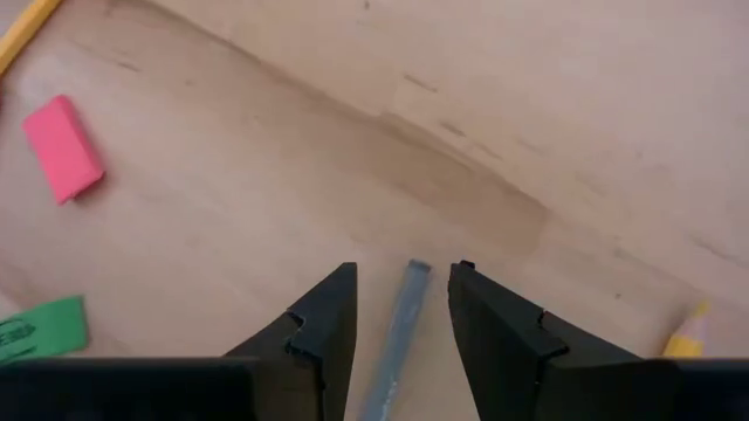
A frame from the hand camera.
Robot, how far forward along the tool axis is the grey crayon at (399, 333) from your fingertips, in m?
0.012 m
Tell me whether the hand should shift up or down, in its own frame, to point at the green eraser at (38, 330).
down
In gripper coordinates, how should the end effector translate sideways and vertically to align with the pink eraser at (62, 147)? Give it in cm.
left 14.0 cm and up 2.6 cm
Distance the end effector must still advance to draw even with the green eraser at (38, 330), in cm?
2.4 cm
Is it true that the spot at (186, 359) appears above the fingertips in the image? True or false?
false
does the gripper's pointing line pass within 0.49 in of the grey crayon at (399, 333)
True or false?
false
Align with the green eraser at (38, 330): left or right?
left
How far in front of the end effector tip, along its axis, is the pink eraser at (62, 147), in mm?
61 mm
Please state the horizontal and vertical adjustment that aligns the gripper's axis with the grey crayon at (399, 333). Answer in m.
left 0.001 m and down 0.029 m
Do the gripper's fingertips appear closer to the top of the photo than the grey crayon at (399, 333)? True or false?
true
